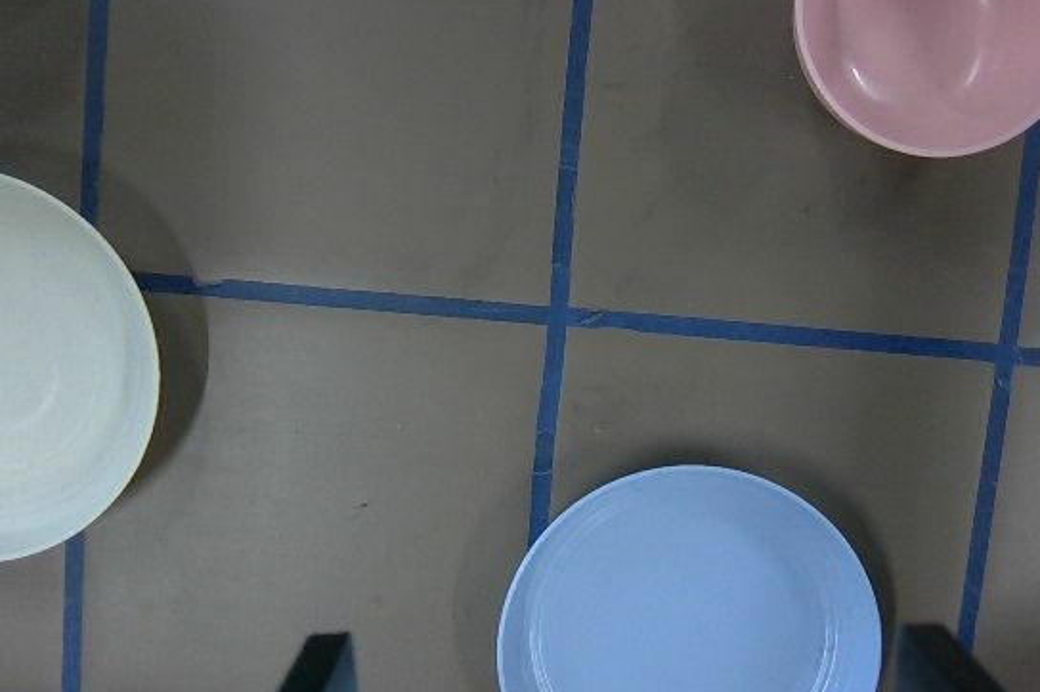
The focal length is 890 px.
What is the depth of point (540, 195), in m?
0.463
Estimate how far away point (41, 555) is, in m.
0.481
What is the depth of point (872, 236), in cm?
46.5
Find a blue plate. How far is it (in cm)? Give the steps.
Location: (691, 629)
Opposite edges: (499, 626), (880, 626)
Apparent span = 880 - 499 = 381 px
True span ≈ 19.8 cm
Depth = focal length * true span / apparent span = 890 * 19.8 / 381 = 46.3 cm
